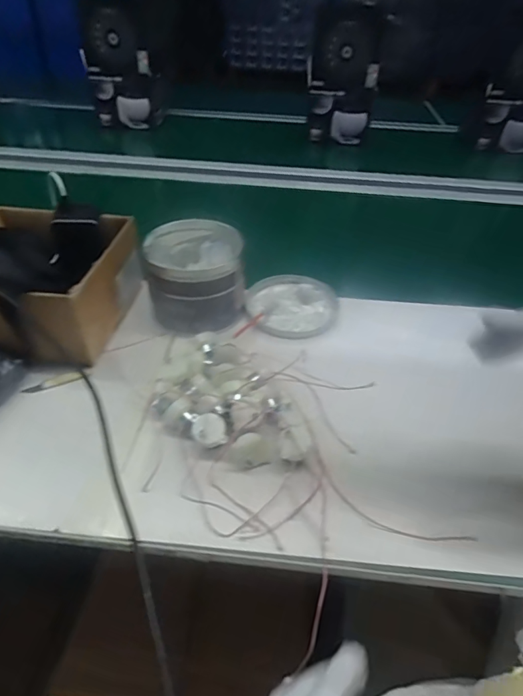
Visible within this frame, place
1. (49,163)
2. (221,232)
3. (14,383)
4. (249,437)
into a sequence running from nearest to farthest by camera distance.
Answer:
(249,437), (14,383), (221,232), (49,163)

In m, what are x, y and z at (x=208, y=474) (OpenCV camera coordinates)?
(-0.051, 0.123, 0.429)

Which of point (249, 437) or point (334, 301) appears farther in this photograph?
point (334, 301)

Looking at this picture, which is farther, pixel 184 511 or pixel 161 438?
pixel 161 438

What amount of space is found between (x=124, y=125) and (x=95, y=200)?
27.8cm

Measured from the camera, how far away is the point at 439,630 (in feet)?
1.459

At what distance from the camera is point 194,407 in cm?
45.8

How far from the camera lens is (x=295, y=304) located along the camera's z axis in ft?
2.089

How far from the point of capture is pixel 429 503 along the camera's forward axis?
409 millimetres

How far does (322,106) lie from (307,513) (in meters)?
1.090

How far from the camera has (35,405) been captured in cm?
48.9

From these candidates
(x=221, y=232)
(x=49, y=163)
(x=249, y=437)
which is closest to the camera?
(x=249, y=437)

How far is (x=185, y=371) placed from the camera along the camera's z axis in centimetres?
50.5

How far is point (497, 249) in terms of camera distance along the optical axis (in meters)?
1.051

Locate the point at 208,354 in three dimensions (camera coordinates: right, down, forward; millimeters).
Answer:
(-63, 8, 524)

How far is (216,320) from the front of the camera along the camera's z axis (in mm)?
579

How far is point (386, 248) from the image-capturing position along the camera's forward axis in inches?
43.84

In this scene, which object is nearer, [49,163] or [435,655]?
[435,655]

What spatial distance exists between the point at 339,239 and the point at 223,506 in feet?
2.719

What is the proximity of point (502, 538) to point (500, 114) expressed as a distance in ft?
3.939

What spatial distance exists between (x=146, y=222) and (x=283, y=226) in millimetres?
356

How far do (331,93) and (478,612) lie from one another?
1.104m

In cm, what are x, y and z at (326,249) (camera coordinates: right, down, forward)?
(16.5, -25.2, 113.0)
